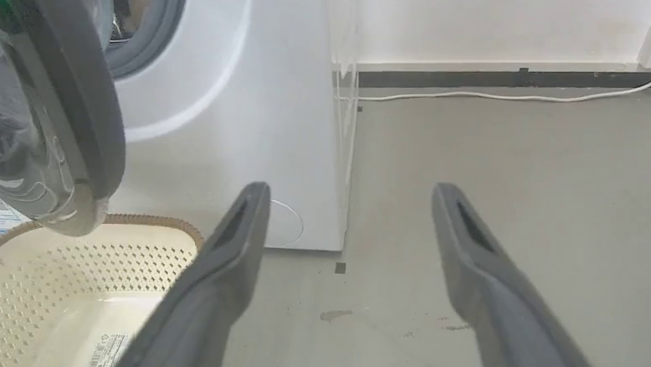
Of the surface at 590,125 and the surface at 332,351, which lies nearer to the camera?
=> The surface at 332,351
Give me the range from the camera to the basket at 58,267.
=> 58.9 centimetres
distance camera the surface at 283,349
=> 55.7 centimetres
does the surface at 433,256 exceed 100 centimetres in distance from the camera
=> No
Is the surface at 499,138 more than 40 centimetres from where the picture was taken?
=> Yes
